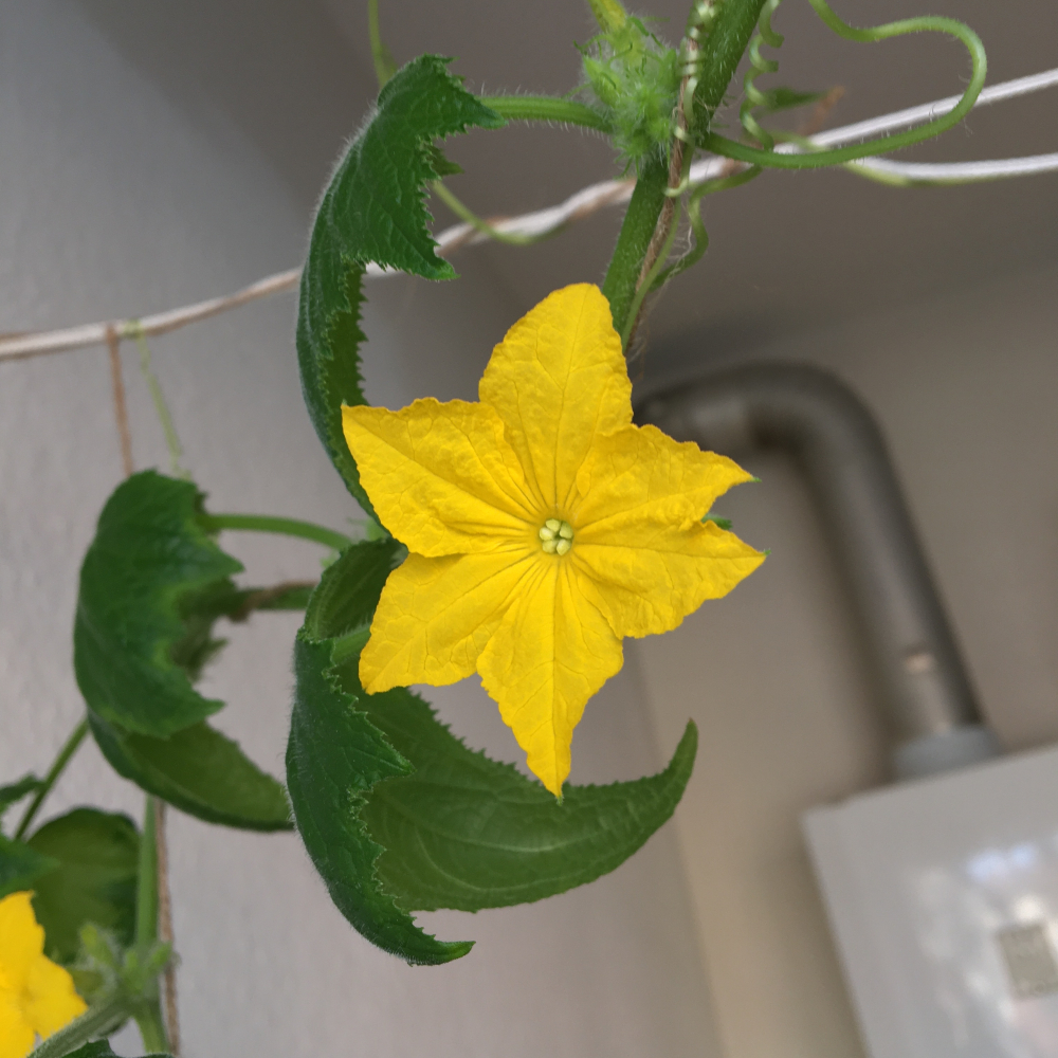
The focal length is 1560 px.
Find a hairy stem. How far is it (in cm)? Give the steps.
Location: (634, 240)
Endpoints: (615, 329), (659, 158)
Apparent size = √((659 − 615)² + (329 − 158)²) = 177 px
True size ≈ 2.0 cm
Distance from the camera = focal length × true size / apparent size = 1560 × 2.0 / 177 = 17.6 cm
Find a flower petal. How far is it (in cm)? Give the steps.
Location: (549, 667)
Endpoints: (541, 781), (560, 559)
Apparent size = √((560 − 541)² + (781 − 559)²) = 223 px
True size ≈ 2.3 cm
Distance from the camera = focal length × true size / apparent size = 1560 × 2.3 / 223 = 16.1 cm
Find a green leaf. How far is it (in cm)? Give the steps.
Location: (377, 236)
Endpoints: (320, 439), (431, 55)
Apparent size = √((431 − 320)² + (439 − 55)²) = 400 px
True size ≈ 4.5 cm
Distance from the camera = focal length × true size / apparent size = 1560 × 4.5 / 400 = 17.6 cm
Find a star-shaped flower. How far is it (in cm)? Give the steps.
Location: (536, 526)
Endpoints: (528, 763), (587, 285)
Apparent size = √((587 − 528)² + (763 − 285)²) = 482 px
True size ≈ 5.0 cm
Distance from the camera = focal length × true size / apparent size = 1560 × 5.0 / 482 = 16.2 cm
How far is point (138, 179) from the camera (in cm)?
58.3
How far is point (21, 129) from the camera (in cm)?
49.5
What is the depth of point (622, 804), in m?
0.203
